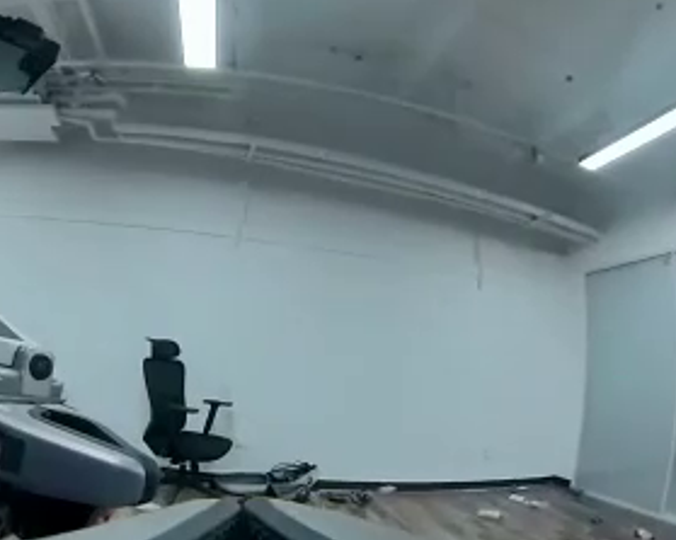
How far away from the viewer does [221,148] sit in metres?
2.977

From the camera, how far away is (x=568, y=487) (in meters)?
3.640

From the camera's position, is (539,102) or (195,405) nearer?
(195,405)

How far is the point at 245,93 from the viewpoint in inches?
120.62

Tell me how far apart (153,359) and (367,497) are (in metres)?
2.202

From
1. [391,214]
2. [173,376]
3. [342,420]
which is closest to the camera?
[173,376]

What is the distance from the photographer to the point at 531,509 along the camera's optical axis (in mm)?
2902

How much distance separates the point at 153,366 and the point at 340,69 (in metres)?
3.081

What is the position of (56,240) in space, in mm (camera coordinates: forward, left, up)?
(2730, 2518, 345)

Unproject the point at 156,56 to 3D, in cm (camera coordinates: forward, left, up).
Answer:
(280.7, 149.3, 195.4)

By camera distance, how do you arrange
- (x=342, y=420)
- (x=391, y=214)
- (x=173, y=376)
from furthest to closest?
1. (x=391, y=214)
2. (x=342, y=420)
3. (x=173, y=376)

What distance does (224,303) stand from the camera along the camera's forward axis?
10.188ft

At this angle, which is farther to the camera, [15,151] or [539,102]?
[539,102]

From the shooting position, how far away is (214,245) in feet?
10.503

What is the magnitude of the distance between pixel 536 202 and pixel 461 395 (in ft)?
7.910

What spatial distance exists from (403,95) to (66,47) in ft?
10.188

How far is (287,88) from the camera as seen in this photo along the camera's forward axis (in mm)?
3280

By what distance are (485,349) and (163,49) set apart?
423.0cm

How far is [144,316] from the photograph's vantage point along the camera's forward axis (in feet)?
9.354

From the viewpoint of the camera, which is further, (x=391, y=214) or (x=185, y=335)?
(x=391, y=214)

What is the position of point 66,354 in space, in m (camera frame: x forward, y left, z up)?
(2.539, 2.319, -0.695)

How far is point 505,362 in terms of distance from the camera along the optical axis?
391.6 centimetres

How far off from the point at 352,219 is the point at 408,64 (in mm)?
1532
